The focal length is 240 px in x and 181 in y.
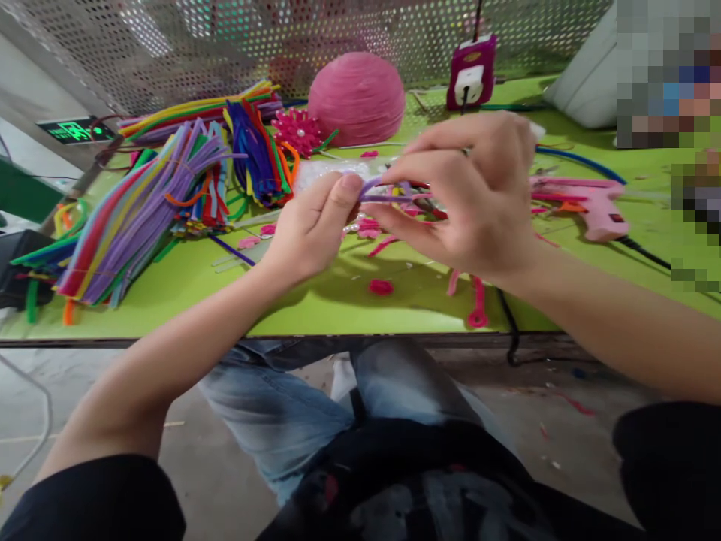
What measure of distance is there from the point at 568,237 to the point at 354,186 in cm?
27.4

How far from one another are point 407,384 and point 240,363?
30.2cm

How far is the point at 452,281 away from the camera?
10.22 inches

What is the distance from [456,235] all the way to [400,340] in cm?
39.3

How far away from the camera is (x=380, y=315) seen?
0.242 metres

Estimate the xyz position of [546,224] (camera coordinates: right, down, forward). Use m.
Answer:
(0.215, -0.072, 0.316)

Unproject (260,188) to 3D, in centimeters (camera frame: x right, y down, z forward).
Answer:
(-13.0, -13.9, 28.6)

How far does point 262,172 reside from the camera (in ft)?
1.001

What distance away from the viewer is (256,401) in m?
0.371

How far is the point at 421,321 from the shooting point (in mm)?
239

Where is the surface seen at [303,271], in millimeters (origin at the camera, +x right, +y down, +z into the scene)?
(-45, 1, 179)

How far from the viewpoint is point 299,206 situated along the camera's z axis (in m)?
0.165

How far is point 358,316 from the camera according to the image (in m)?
0.242

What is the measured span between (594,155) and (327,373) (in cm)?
103.2

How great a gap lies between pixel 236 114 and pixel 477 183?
475 millimetres

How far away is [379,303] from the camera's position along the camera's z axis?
24.9 centimetres

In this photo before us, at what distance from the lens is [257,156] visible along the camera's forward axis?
322mm
